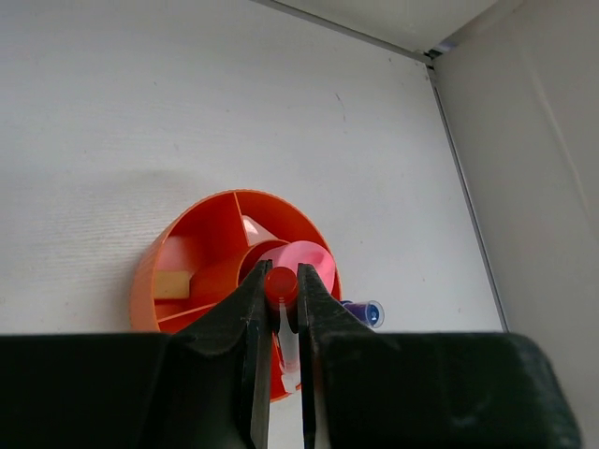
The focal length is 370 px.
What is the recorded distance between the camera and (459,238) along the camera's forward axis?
0.600 m

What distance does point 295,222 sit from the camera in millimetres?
299

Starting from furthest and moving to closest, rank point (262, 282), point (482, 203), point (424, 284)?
point (482, 203) → point (424, 284) → point (262, 282)

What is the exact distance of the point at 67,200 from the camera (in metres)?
0.283

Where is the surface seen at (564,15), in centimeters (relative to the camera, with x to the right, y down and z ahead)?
(42.7, -34.9, 59.0)

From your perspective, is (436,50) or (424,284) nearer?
(424,284)

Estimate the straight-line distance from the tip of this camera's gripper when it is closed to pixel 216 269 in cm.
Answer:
11.8

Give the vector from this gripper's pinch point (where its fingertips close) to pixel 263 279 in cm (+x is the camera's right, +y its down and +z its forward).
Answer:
(-0.7, 0.0, -3.0)

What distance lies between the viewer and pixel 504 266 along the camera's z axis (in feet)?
2.223

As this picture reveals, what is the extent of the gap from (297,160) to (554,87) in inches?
19.21

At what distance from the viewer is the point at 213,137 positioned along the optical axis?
1.230 ft

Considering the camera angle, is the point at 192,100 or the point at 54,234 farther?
the point at 192,100

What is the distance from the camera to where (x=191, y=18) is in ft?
1.305

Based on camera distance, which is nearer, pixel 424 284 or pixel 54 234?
pixel 54 234

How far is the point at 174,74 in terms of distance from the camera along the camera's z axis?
1.206ft

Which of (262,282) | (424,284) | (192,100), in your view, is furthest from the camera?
(424,284)

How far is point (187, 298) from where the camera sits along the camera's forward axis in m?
0.279

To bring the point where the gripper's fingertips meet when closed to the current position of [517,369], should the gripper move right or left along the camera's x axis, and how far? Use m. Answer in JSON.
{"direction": "right", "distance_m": 0.025}

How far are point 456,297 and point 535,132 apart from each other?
33.2cm

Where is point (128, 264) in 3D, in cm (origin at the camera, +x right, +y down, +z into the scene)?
(-14.2, 2.8, 29.7)

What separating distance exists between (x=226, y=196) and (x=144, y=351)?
23.3 centimetres

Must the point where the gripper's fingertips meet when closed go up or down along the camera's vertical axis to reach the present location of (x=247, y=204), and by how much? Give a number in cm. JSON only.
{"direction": "up", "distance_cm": 3.6}

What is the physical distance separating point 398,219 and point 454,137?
1.045ft

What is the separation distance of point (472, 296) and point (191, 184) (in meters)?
0.465

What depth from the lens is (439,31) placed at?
2.127 ft

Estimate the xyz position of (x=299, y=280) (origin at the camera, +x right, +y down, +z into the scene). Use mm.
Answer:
(-1, 16, 119)

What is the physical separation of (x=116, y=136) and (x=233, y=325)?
0.296m
